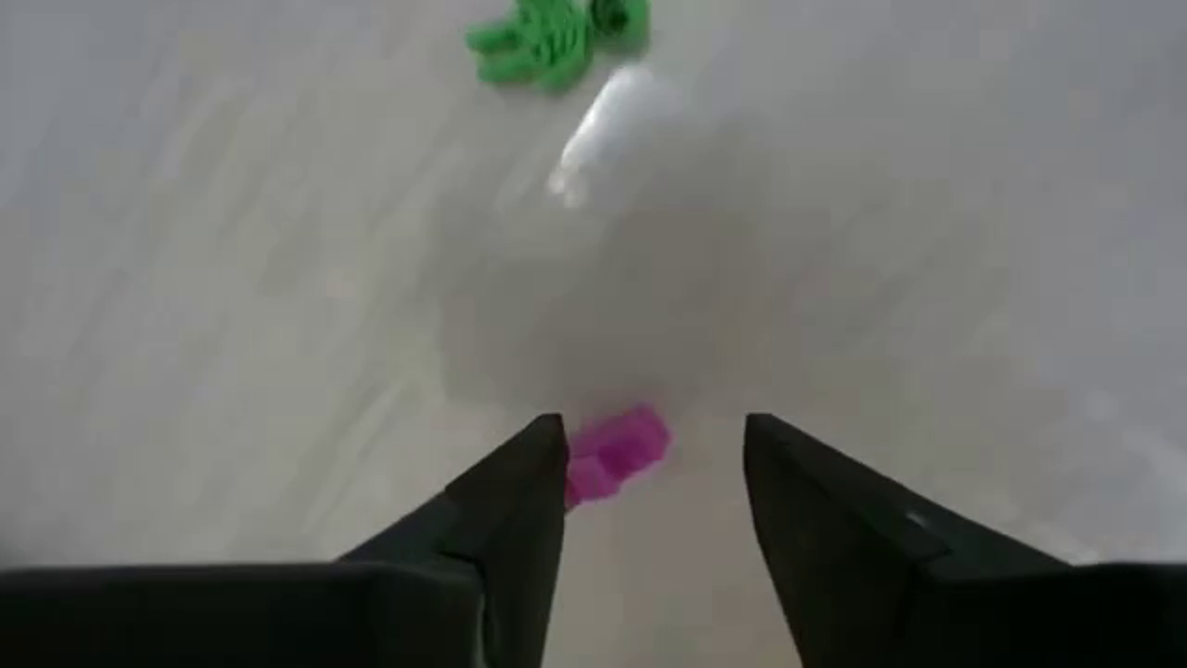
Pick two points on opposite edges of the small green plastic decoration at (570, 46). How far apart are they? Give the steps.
Physical size ≈ 3.5 cm
Endpoints: (468, 46), (644, 46)
Size in pixels = 644 - 468 = 176 px
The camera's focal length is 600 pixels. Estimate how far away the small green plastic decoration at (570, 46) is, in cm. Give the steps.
Distance from the camera = focal length · physical size / size in pixels = 600 · 3.5 / 176 = 11.9 cm
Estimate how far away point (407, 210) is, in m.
0.128
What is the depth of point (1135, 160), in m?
0.117
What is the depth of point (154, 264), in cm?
13.3
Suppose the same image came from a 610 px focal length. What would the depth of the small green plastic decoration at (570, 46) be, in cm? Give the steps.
Distance from the camera = focal length · physical size / size in pixels = 610 · 3.5 / 176 = 12.1 cm
